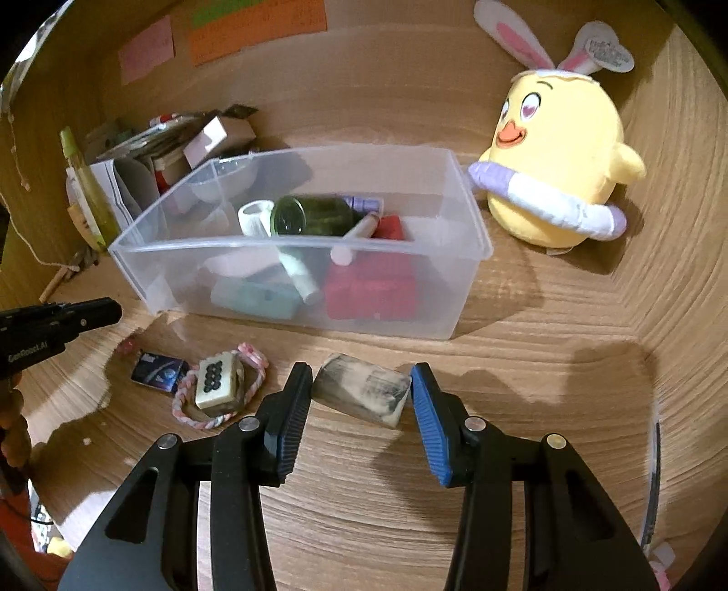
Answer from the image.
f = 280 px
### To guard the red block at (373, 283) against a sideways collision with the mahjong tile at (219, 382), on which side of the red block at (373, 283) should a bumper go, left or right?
left

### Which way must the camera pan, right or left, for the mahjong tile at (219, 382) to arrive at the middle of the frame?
left

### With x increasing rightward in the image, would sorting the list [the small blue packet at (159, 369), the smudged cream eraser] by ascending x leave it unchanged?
yes

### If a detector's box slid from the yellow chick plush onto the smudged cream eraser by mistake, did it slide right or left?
left

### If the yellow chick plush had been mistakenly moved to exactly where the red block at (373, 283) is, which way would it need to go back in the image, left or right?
right

